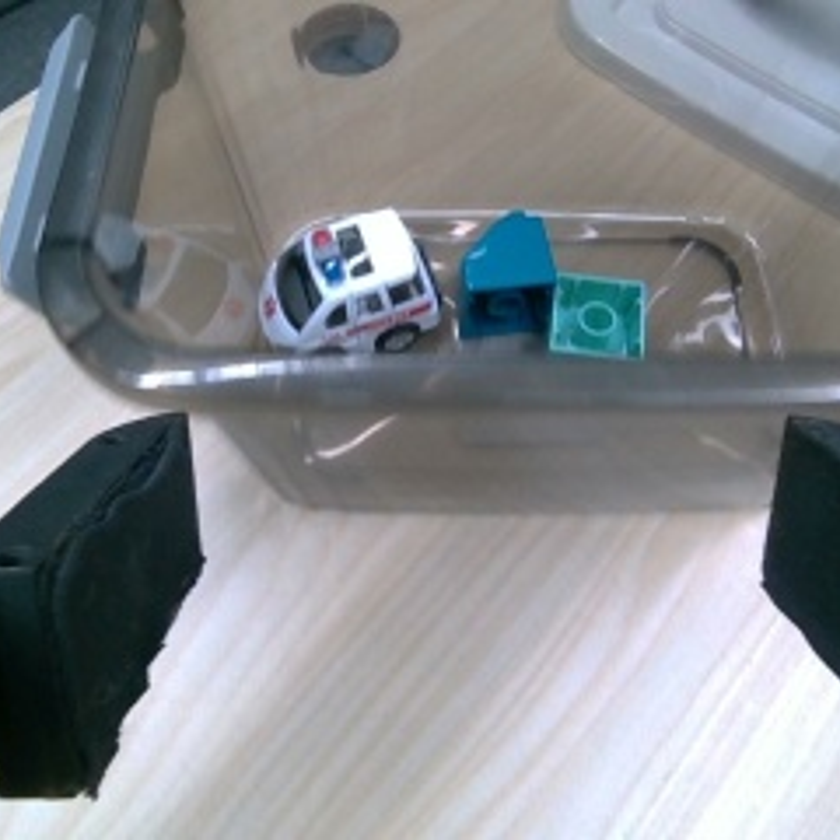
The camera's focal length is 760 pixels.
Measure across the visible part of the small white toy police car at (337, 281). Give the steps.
True span: about 6.1 cm
Edges: (267, 281), (432, 281)
Span in the image = 432 - 267 = 165 px
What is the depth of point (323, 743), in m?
0.23
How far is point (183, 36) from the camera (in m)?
0.21
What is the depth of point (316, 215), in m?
0.32
